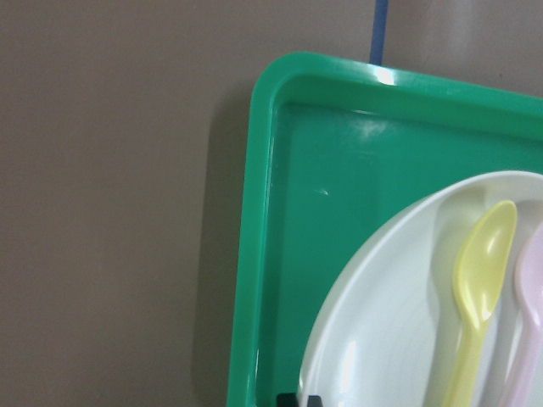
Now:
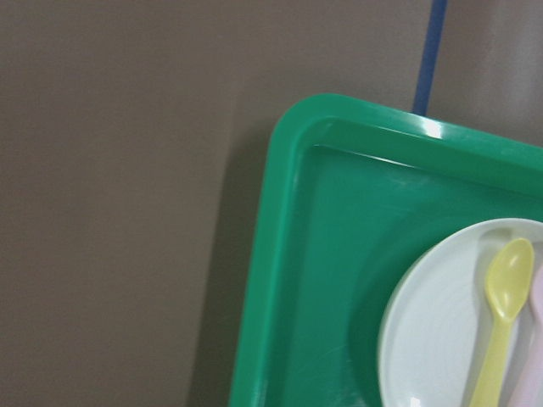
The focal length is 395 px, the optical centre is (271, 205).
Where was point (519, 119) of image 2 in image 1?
[461, 62]
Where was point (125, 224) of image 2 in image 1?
[127, 188]
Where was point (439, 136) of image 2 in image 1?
[393, 82]
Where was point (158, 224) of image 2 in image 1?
[156, 185]
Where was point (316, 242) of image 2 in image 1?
[298, 187]
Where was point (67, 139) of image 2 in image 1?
[62, 115]
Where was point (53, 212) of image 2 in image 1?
[60, 183]
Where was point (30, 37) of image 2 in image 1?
[12, 21]
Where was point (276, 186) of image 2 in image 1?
[260, 139]
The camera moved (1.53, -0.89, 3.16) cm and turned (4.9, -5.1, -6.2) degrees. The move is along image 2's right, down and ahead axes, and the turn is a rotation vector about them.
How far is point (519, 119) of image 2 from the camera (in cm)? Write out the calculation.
In image 1: (461, 62)
Lens distortion: small
With the camera's turn undone = (461, 62) rotated by (-4.9, 5.1, 6.2) degrees = (514, 117)
Shift in x = 514 - 519 = -5 px, too small to triangulate
Depth ≈ 28.1 cm
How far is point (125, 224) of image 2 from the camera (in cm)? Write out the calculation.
In image 1: (127, 188)
Lens distortion: small
With the camera's turn undone = (127, 188) rotated by (-4.9, 5.1, 6.2) degrees = (167, 209)
Shift in x = 167 - 125 = 42 px
Pixels from centre = 167 - 271 = -104 px
Depth = (focal length · move right - pixels from centre · move ahead) / shift = (395 · 1.53 - (-104) · 3.16) / 42 = (604.35 - (-328.64)) / 42 = 932.99 / 42 = 22.2 cm
